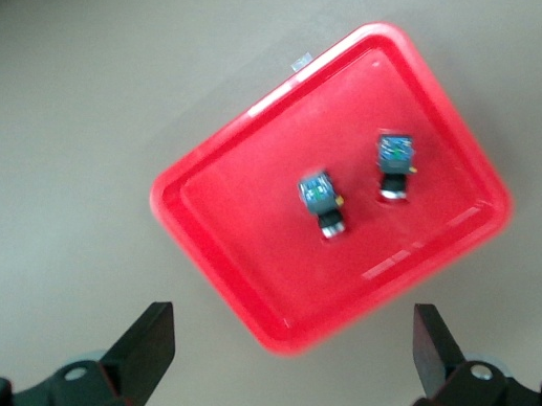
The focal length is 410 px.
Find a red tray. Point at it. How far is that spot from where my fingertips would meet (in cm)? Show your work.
Where the fingertips would meet: pixel (295, 312), depth: about 16.4 cm
Red tray: pixel (228, 202), depth: about 46.6 cm
Ahead = object depth - fingertip depth = 46.6 - 16.4 = 30.2 cm
Right of the fingertips: about -9.6 cm
Down from the fingertips: about -1.3 cm
Distance = sqrt(ahead^2 + right^2 + down^2) = sqrt(30.2^2 + (-9.6)^2 + (-1.3)^2) = 31.7 cm
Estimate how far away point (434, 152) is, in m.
0.439
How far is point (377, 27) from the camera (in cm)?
39.0
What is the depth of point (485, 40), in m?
0.414
